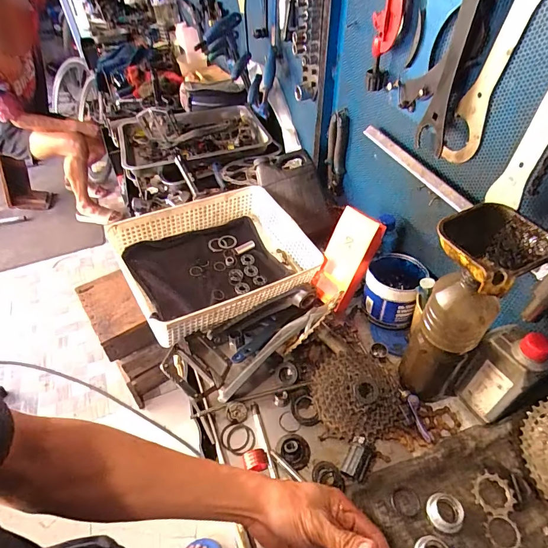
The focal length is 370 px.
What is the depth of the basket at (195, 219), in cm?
70.8
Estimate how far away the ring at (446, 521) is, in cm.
47.3
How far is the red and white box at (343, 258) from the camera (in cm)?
68.1
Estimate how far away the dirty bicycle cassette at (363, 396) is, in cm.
56.2
